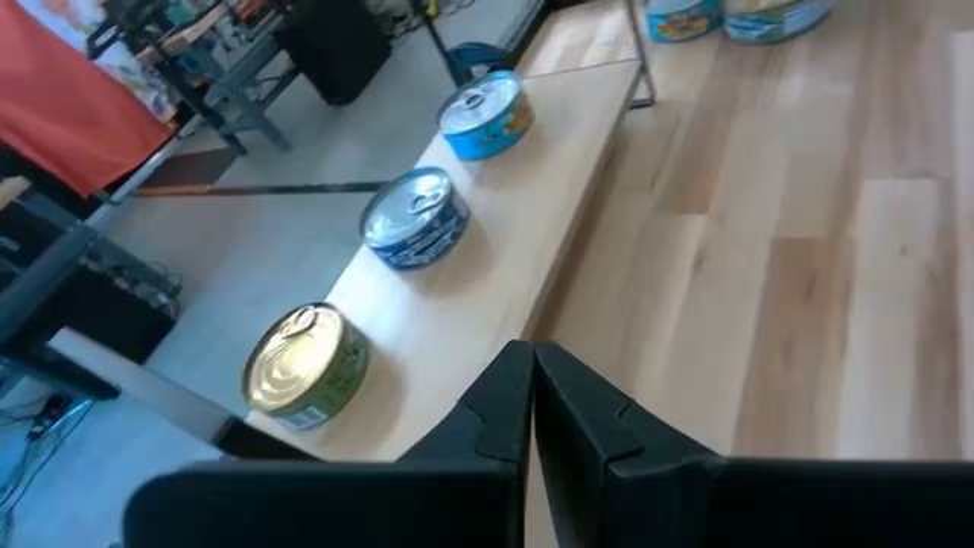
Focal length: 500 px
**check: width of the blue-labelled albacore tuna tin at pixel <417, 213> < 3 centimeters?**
no

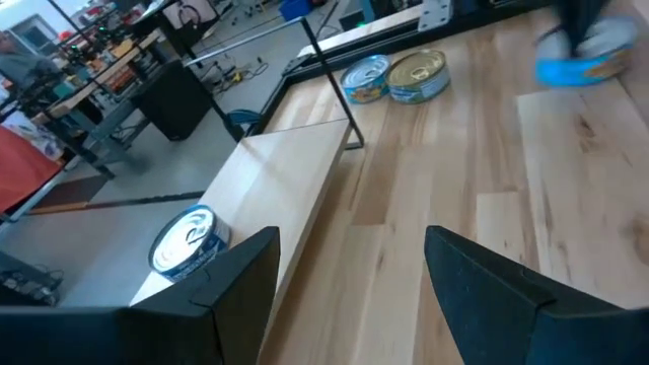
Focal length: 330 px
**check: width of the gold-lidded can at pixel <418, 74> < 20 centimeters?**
yes

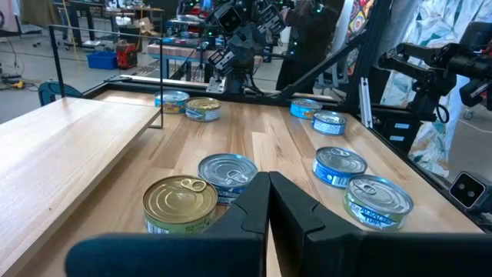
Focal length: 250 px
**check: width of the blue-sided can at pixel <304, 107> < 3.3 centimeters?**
no

